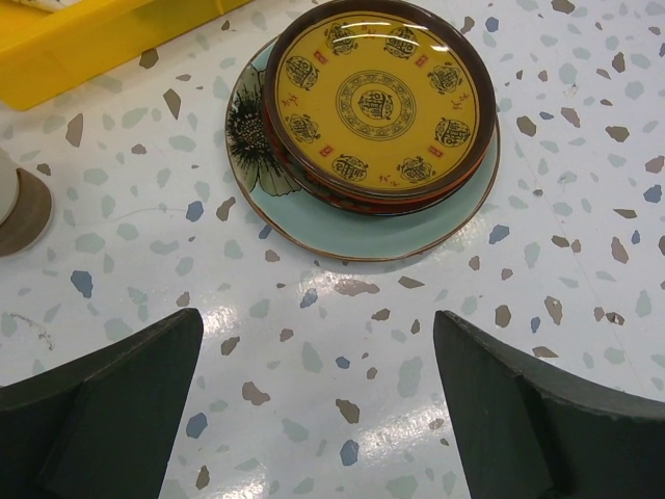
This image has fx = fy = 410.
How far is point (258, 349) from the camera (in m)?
0.271
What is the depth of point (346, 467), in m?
0.257
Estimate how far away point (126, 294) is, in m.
0.274
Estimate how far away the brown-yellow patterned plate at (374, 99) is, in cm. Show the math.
True span ≈ 15.1 cm
Edges: (264, 100), (494, 100)
Apparent span = 494 − 264 = 230 px
Depth = focal length × true span ÷ apparent span = 410 × 15.1 ÷ 230 = 26.9 cm
